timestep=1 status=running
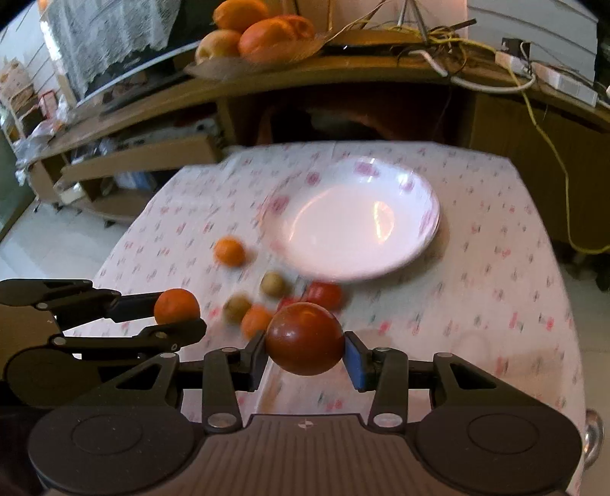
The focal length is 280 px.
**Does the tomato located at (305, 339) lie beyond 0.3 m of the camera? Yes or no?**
No

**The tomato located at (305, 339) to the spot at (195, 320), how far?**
0.09 m

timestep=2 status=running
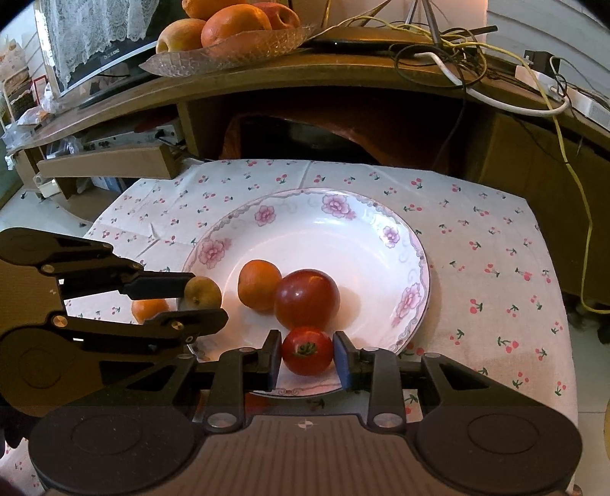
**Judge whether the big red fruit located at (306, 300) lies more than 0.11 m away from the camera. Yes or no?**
Yes

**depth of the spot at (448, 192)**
0.28 m

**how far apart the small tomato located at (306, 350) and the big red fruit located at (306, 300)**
0.04 m

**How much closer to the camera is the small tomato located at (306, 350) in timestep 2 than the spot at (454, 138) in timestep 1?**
0.32 m

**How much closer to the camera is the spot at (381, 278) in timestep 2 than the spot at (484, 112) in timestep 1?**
0.10 m

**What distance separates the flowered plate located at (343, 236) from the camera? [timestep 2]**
0.24 m

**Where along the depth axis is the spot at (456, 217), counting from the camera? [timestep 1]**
0.28 m

